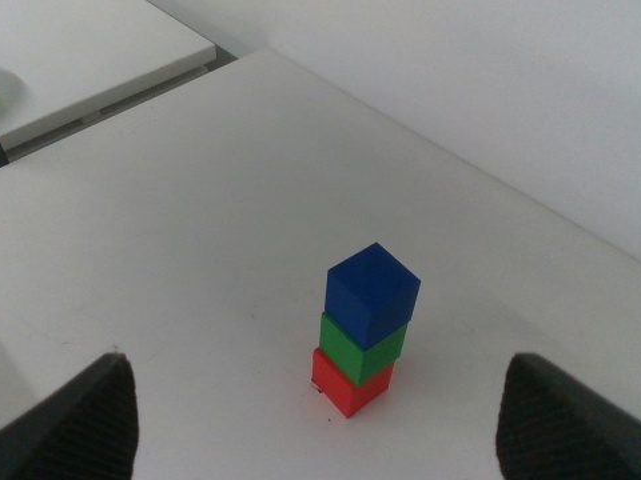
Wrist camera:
[INFO] depth of point (601, 196) (centimetres): 67.1
[INFO] point (34, 348) → point (601, 196) length (centimetres): 60.3
[INFO] distance from camera to point (184, 215) (centimetres): 68.2
[INFO] distance point (55, 50) to point (107, 182) (centimetres): 30.6
[INFO] camera range to point (162, 460) (centimetres): 50.1
[INFO] point (622, 232) camera depth (centimetres): 67.5
[INFO] farther-by point (55, 50) vs point (107, 182) (centimetres): 16.9
